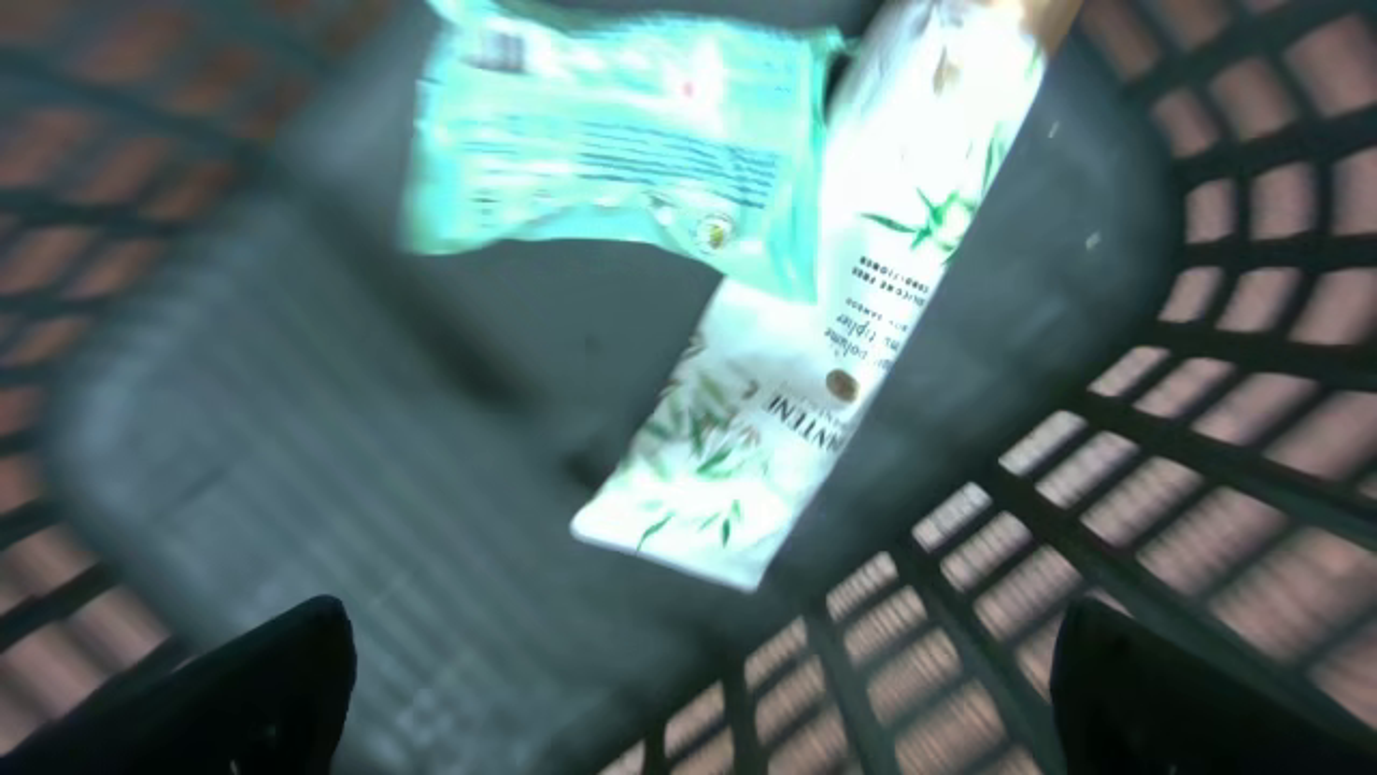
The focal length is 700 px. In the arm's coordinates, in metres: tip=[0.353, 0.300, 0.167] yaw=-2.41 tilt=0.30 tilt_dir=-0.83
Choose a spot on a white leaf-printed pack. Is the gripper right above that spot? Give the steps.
White leaf-printed pack: at (739, 442)
Going straight down, the gripper lands at: (689, 444)
Gap right in the image ~ 0.014 m
Gap up in the image ~ 0.001 m
Image right, in the arm's axes = (cos(yaw), sin(yaw)) = (cos(-2.41), sin(-2.41)) = (-0.744, -0.668)
Image up, in the arm's axes = (-sin(yaw), cos(yaw)) = (0.668, -0.744)
Move = gap right * image right + gap up * image up = 0.014 * (-0.744, -0.668) + 0.001 * (0.668, -0.744) = (-0.010, -0.010) m
Goal = tip + move = (0.353, 0.300) + (-0.010, -0.010) = (0.343, 0.290) m
Length of the move = sqrt((-0.010)**2 + (-0.010)**2) = 0.014 m
Lined up (within 0.02 m)? 0.014 < 0.02, so yes
